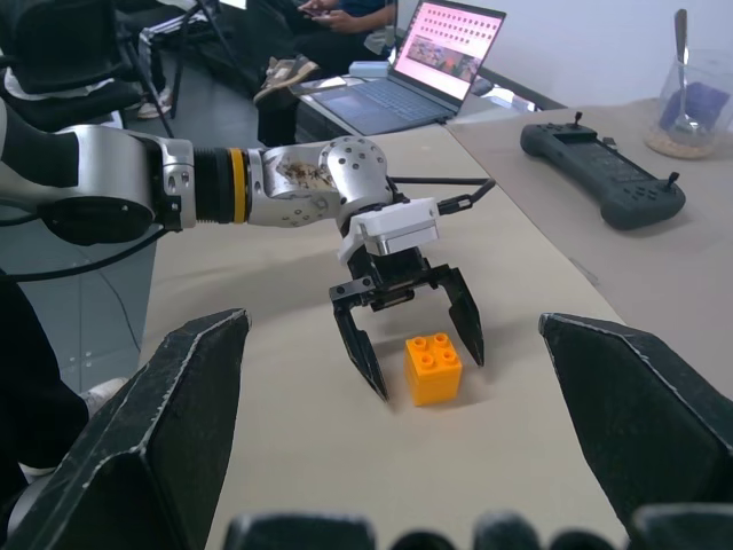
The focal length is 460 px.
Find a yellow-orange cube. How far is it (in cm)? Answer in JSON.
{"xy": [433, 367], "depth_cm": 29.7}
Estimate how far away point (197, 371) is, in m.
0.071
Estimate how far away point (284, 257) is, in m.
0.438
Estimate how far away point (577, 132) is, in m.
0.578
